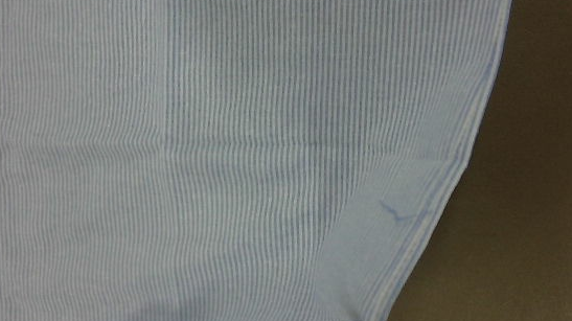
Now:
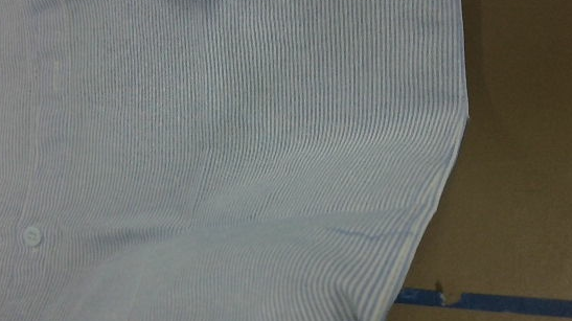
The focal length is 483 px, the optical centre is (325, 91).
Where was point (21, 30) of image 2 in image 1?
out of view
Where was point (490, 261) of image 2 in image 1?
out of view
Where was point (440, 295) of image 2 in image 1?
out of view
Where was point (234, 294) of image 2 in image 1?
out of view
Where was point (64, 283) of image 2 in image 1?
out of view
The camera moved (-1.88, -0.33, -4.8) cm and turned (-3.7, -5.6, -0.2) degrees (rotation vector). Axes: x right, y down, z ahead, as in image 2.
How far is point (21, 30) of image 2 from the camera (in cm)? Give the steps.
In image 1: out of view, so can't triangulate
Depth ≈ 33.5 cm
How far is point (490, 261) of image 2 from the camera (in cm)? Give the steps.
In image 1: out of view, so can't triangulate
Depth ≈ 26.8 cm
